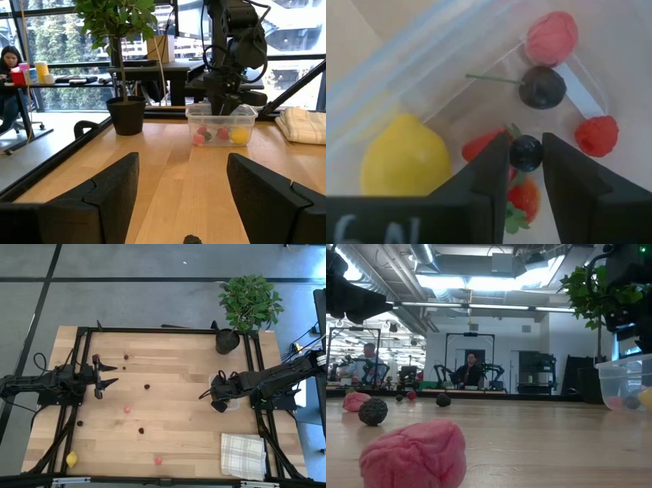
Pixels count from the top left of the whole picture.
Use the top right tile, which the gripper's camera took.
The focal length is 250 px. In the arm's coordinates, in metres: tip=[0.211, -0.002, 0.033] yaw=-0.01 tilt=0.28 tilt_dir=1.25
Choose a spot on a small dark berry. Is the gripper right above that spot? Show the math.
Small dark berry: pixel (526, 151)
Spot straight below the gripper: (531, 148)
Gap right in the image: about -0.003 m
Gap up in the image: about 0.000 m
Image right, in the arm's axes = (cos(yaw), sin(yaw)) = (cos(-0.01), sin(-0.01)) = (1.000, -0.010)
Image up, in the arm's axes = (-sin(yaw), cos(yaw)) = (0.010, 1.000)
Move = gap right * image right + gap up * image up = -0.003 * (1.000, -0.010) + 0.000 * (0.010, 1.000) = (-0.003, 0.000) m
Goal = tip + move = (0.211, -0.002) + (-0.003, 0.000) = (0.208, -0.002) m
Distance to move = sqrt((-0.003)^2 + 0.000^2) = 0.003 m
Lined up (within 0.02 m)? 0.003 < 0.02, so yes
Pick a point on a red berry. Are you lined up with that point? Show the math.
Red berry: pixel (597, 136)
Spot straight below the gripper: (531, 148)
Gap right in the image: about 0.045 m
Gap up in the image: about -0.003 m
Image right, in the arm's axes = (cos(yaw), sin(yaw)) = (cos(-0.01), sin(-0.01)) = (1.000, -0.010)
Image up, in the arm's axes = (-sin(yaw), cos(yaw)) = (0.010, 1.000)
Move = gap right * image right + gap up * image up = 0.045 * (1.000, -0.010) + (-0.003) * (0.010, 1.000) = (0.045, -0.003) m
Goal = tip + move = (0.211, -0.002) + (0.045, -0.003) = (0.256, -0.005) m
Distance to move = sqrt(0.045^2 + (-0.003)^2) = 0.045 m
Lined up (within 0.02 m)? 0.045 >= 0.02, so no
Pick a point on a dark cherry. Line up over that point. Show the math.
Dark cherry: pixel (542, 88)
Spot straight below the gripper: (531, 148)
Gap right in the image: about 0.011 m
Gap up in the image: about 0.025 m
Image right, in the arm's axes = (cos(yaw), sin(yaw)) = (cos(-0.01), sin(-0.01)) = (1.000, -0.010)
Image up, in the arm's axes = (-sin(yaw), cos(yaw)) = (0.010, 1.000)
Move = gap right * image right + gap up * image up = 0.011 * (1.000, -0.010) + 0.025 * (0.010, 1.000) = (0.011, 0.025) m
Goal = tip + move = (0.211, -0.002) + (0.011, 0.025) = (0.222, 0.023) m
Distance to move = sqrt(0.011^2 + 0.025^2) = 0.027 m
Already lined up (within 0.02 m)? 0.027 >= 0.02, so no
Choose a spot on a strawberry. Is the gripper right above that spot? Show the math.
Strawberry: pixel (521, 197)
Spot straight below the gripper: (531, 148)
Gap right in the image: about -0.001 m
Gap up in the image: about -0.034 m
Image right, in the arm's axes = (cos(yaw), sin(yaw)) = (cos(-0.01), sin(-0.01)) = (1.000, -0.010)
Image up, in the arm's axes = (-sin(yaw), cos(yaw)) = (0.010, 1.000)
Move = gap right * image right + gap up * image up = -0.001 * (1.000, -0.010) + (-0.034) * (0.010, 1.000) = (-0.001, -0.034) m
Goal = tip + move = (0.211, -0.002) + (-0.001, -0.034) = (0.210, -0.036) m
Distance to move = sqrt((-0.001)^2 + (-0.034)^2) = 0.034 m
Lined up (within 0.02 m)? 0.034 >= 0.02, so no
